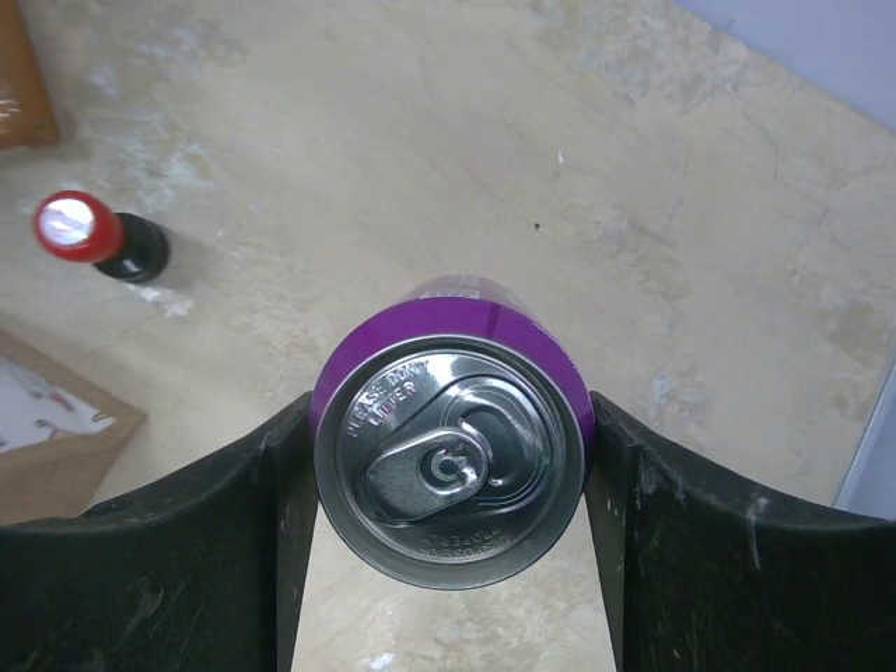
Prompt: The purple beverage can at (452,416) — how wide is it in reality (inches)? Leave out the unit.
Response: 2.4

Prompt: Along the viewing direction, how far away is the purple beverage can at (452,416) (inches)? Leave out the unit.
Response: 4.3

